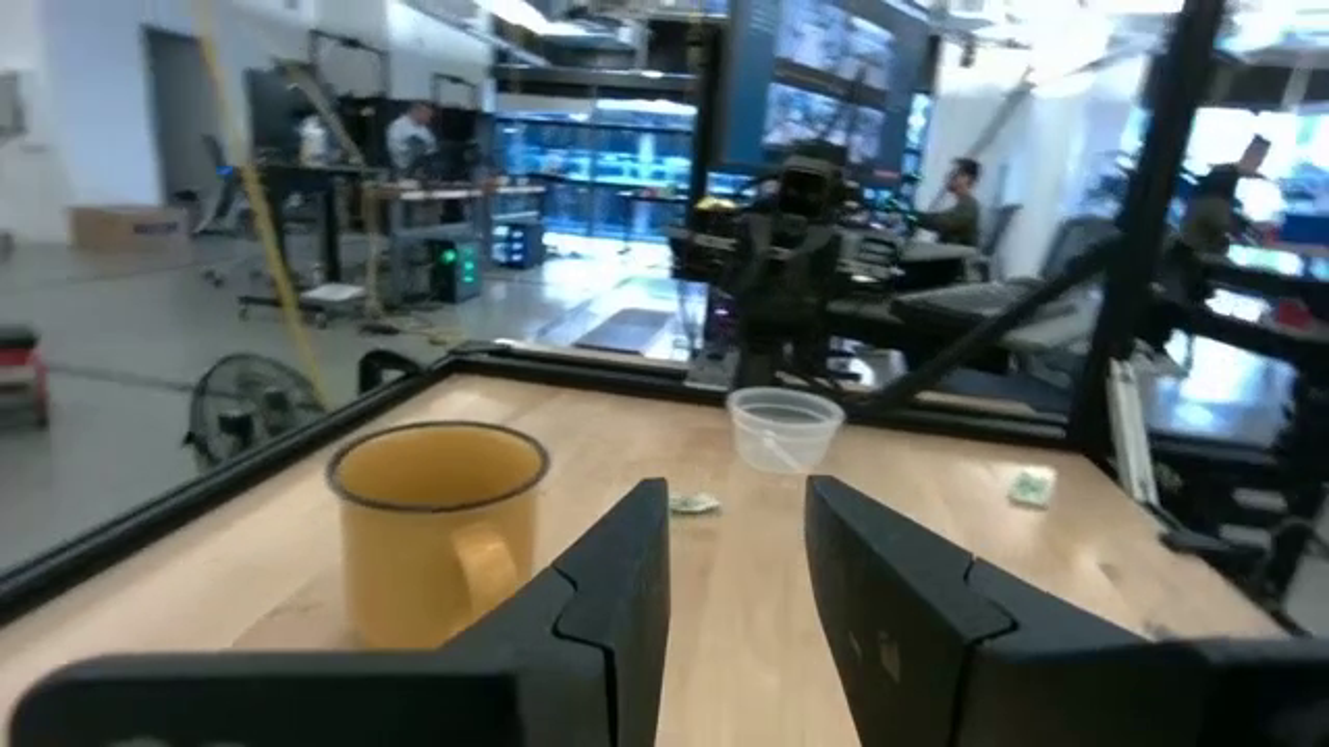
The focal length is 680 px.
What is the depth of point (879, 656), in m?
0.08
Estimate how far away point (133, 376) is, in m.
3.21
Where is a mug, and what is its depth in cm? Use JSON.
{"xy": [437, 480], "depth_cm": 40.8}
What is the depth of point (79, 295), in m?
4.50
